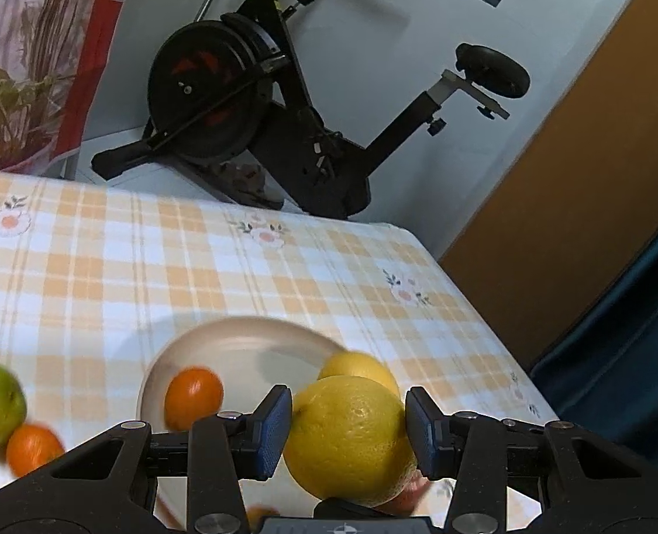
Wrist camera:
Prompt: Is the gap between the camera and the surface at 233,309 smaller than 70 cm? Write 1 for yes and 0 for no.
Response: 1

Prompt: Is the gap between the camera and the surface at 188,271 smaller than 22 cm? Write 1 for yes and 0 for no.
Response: 0

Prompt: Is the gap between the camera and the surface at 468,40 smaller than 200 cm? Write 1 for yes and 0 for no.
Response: 1

